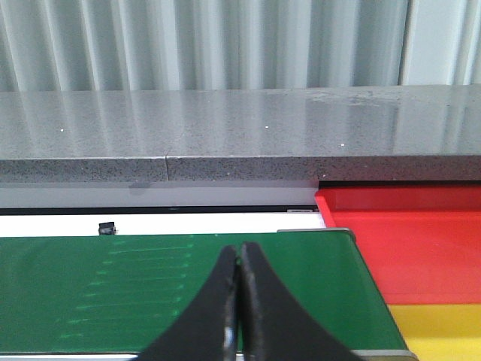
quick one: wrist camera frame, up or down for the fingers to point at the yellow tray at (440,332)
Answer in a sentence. I'd say down.
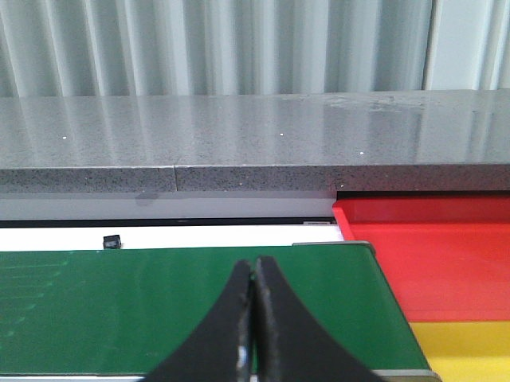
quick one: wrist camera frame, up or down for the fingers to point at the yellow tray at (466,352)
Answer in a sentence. I'd say down.
